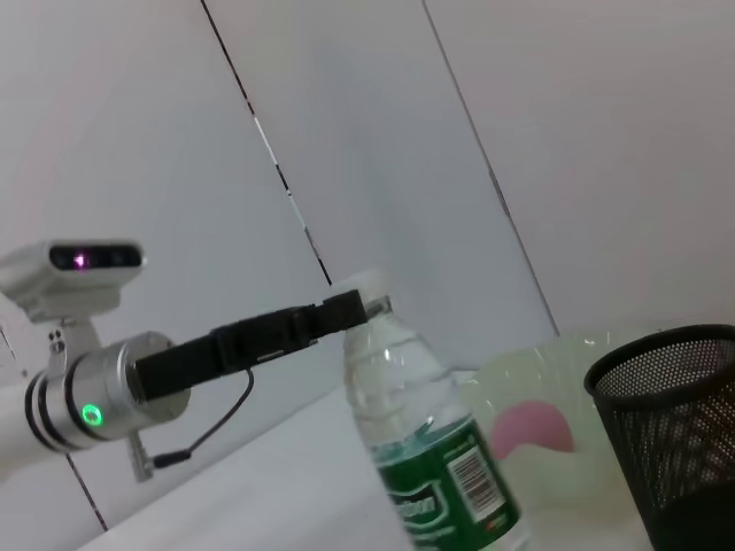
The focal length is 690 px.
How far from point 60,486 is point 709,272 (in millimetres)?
742

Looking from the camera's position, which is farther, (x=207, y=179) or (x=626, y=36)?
(x=207, y=179)

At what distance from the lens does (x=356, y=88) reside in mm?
773

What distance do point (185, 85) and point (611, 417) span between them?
2.451 feet

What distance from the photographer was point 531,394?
0.609m

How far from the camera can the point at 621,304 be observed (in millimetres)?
617

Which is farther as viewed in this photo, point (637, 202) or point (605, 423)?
point (637, 202)

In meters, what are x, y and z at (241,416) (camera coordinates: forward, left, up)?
(0.955, 0.183, -0.191)

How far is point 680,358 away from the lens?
1.287 feet

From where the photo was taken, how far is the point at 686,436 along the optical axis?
1.085 ft

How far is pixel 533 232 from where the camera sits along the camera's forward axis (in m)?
0.660

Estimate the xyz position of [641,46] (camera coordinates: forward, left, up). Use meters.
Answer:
(0.502, -0.190, 0.165)

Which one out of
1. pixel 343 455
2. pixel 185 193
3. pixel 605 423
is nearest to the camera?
pixel 605 423

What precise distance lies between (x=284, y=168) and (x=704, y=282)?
0.592m

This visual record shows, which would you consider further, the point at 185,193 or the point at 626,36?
the point at 185,193

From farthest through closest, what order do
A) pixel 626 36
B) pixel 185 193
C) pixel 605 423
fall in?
pixel 185 193 → pixel 626 36 → pixel 605 423

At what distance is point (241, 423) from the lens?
3.134 feet

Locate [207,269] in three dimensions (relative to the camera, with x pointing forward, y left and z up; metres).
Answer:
(0.931, 0.224, 0.011)

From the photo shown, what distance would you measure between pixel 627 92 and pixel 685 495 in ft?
1.010

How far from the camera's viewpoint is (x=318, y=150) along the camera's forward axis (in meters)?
0.884

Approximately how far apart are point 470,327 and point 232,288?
1.113 ft

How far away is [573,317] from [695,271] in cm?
14.3

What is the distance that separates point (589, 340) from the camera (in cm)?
59.8
